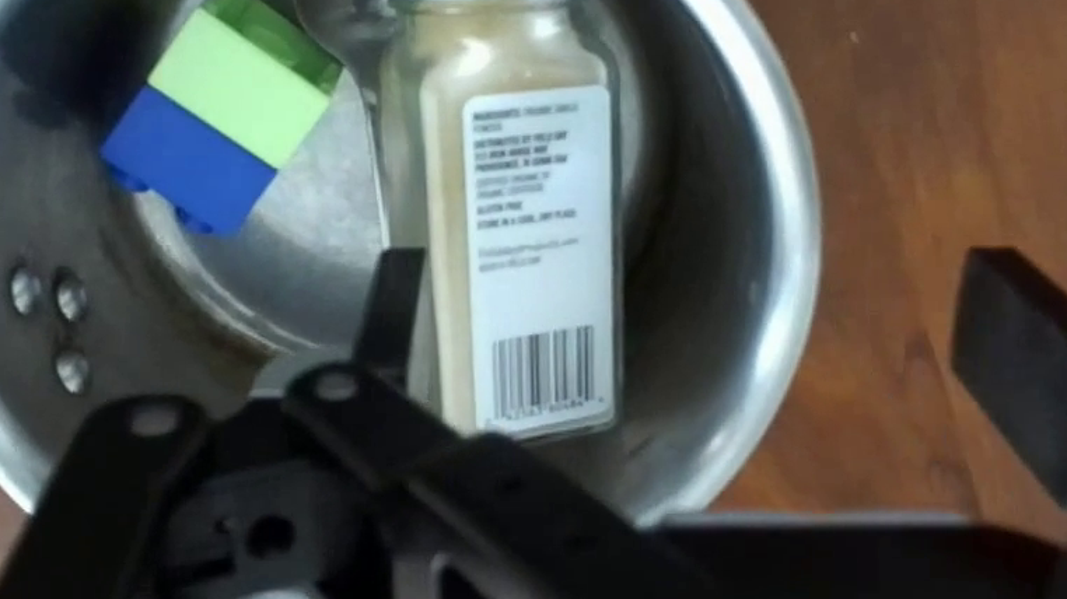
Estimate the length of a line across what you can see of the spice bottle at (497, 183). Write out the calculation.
Actual span ≈ 4.7 cm
Edge pixels: (387, 186), (617, 181)
Span in the image = √((617 - 387)² + (186 - 181)²) = 230 px
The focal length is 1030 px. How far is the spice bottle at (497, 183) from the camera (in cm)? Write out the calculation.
Distance from the camera = focal length × actual span / span in the image = 1030 × 4.7 / 230 = 21.0 cm
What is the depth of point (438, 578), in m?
0.094
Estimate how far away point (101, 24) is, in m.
0.209
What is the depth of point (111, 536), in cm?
9.1
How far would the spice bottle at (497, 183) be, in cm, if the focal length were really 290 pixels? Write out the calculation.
Distance from the camera = focal length × actual span / span in the image = 290 × 4.7 / 230 = 5.9 cm
